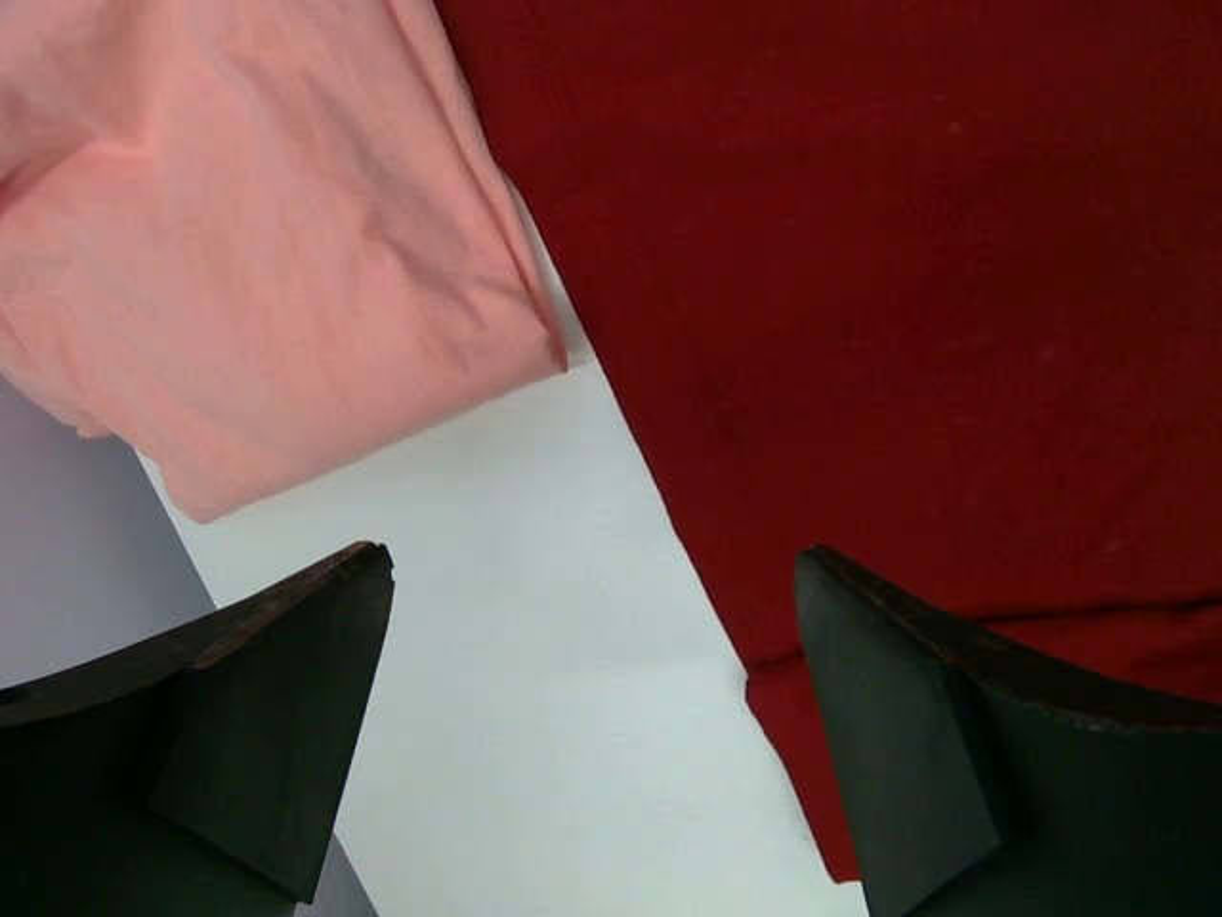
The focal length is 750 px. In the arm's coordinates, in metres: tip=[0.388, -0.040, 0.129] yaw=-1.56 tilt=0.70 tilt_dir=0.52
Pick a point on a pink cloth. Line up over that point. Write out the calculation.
Pink cloth: at (270, 268)
Where the gripper would land: (723, 428)
Error right in the picture ≈ -0.144 m
Error up in the picture ≈ 0.053 m
Picture right, in the arm's axes = (cos(yaw), sin(yaw)) = (cos(-1.56), sin(-1.56)) = (0.011, -1.000)
Picture up, in the arm's axes = (-sin(yaw), cos(yaw)) = (1.000, 0.011)
Move = error right × picture right + error up × picture up = -0.144 × (0.011, -1.000) + 0.053 × (1.000, 0.011) = (0.051, 0.145) m
Target = tip + move = (0.388, -0.040) + (0.051, 0.145) = (0.439, 0.105) m
Length of the move = √(0.051² + 0.145²) = 0.154 m
Lined up before the move (within 0.02 m)? 0.154 ≥ 0.02, so no
